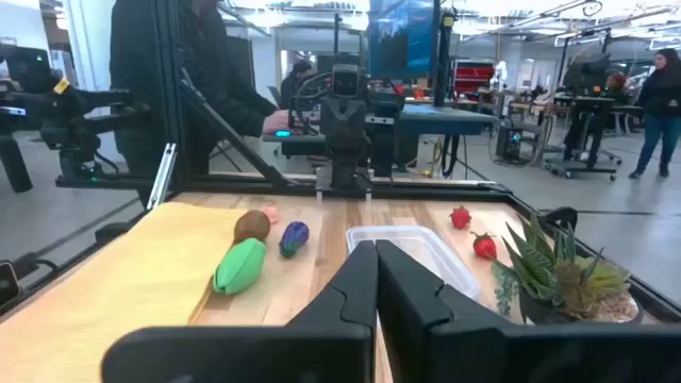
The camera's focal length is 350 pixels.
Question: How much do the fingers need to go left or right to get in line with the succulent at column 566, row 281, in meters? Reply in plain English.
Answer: The lateral move that lines the hand up with the succulent at column 566, row 281 is 0.185 meters to the right.

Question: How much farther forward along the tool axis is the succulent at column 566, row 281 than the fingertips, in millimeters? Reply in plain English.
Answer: The gripper's remaining advance to be level with the succulent at column 566, row 281 is 159 millimeters.

